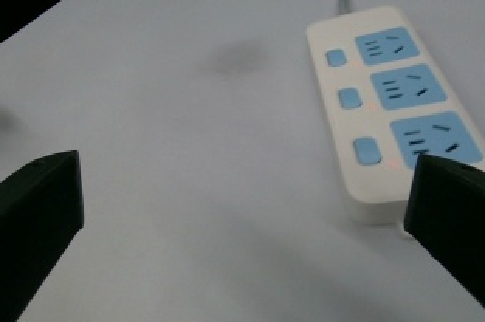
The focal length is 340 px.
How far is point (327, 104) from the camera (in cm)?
21.4
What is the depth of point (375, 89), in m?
0.210
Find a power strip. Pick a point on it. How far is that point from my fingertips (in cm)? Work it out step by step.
Where the fingertips would meet: pixel (235, 155), depth ≈ 11.2 cm
Power strip: pixel (399, 118), depth ≈ 19.1 cm
Ahead = object depth − fingertip depth = 19.1 − 11.2 = 7.9 cm
Right of the fingertips ≈ 9.9 cm
Down from the fingertips ≈ -1.7 cm
Straight-line distance = √(ahead² + right² + down²) = √(7.9² + 9.9² + (-1.7)²) = 12.8 cm
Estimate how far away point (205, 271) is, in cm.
20.0
